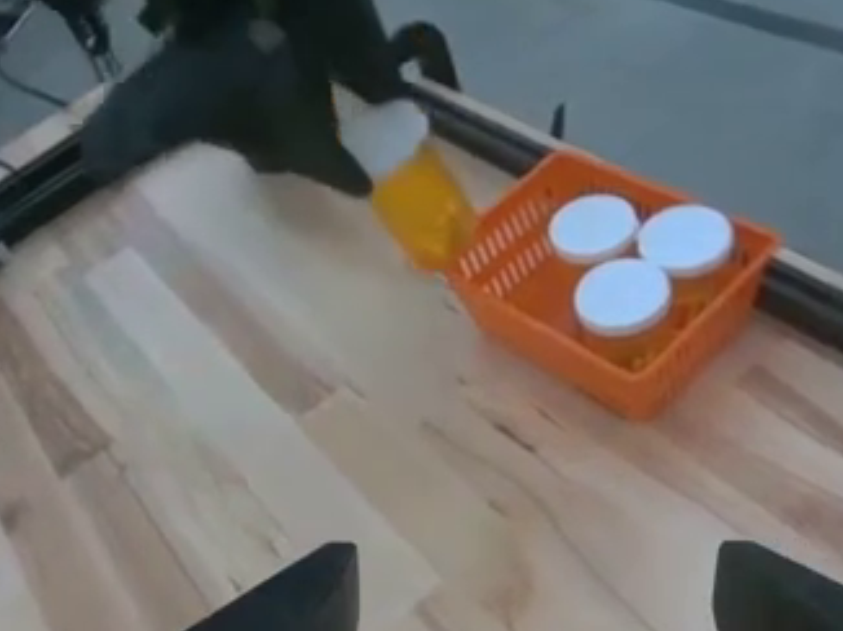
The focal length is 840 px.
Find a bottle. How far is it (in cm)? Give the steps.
Position in the image: (422, 208)
Edges: (372, 109), (450, 260)
Span in pixels = √((450 − 372)² + (260 − 109)²) = 170 px
Actual span ≈ 7.4 cm
Distance from the camera = focal length × actual span ÷ span in pixels = 840 × 7.4 ÷ 170 = 36.6 cm
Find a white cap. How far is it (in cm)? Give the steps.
Position in the image: (624, 296)
Edges: (575, 297), (671, 297)
Span in pixels = 671 − 575 = 96 px
Actual span ≈ 4.5 cm
Distance from the camera = focal length × actual span ÷ span in pixels = 840 × 4.5 ÷ 96 = 39.4 cm
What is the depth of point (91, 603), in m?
0.456
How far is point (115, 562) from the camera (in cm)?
47.0
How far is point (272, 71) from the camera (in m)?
0.297
